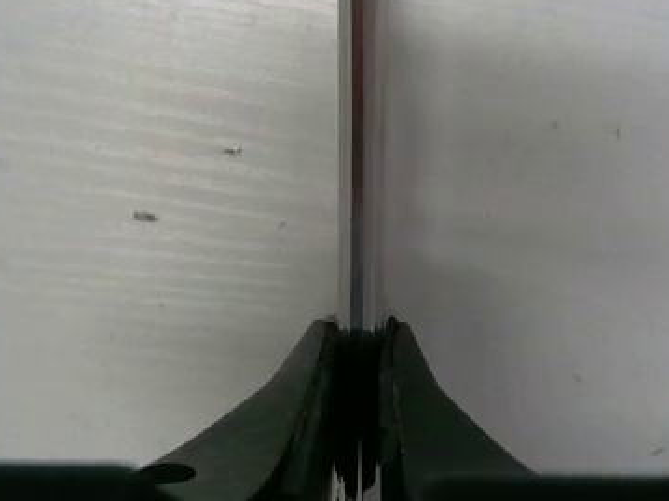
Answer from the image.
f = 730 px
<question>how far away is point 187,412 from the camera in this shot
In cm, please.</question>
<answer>15.8 cm</answer>
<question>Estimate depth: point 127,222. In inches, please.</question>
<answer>5.8 in</answer>
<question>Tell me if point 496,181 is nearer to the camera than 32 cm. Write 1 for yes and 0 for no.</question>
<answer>1</answer>
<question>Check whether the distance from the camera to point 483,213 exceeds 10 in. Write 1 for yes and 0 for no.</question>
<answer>0</answer>
